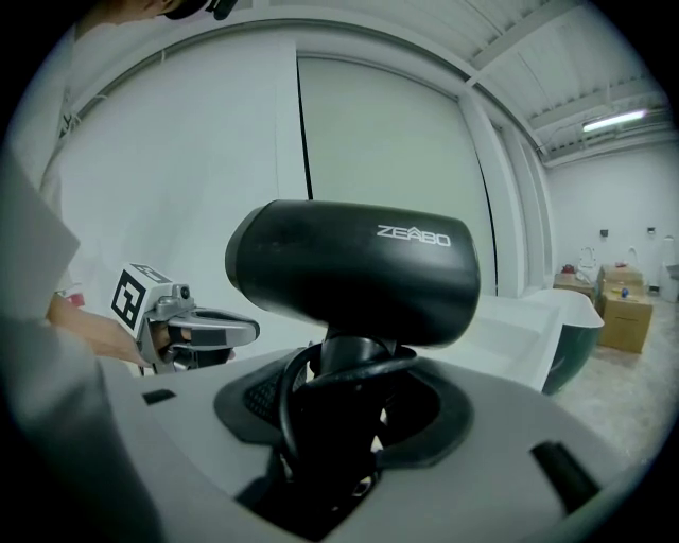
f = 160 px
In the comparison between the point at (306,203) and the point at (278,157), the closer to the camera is the point at (306,203).
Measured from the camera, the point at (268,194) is 0.473 m away.
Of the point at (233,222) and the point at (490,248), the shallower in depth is the point at (233,222).
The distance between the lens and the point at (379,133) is 0.729 m.
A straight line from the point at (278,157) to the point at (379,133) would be 0.633 m long.
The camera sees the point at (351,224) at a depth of 0.085 m.
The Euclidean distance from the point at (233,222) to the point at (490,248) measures 1.684 m.
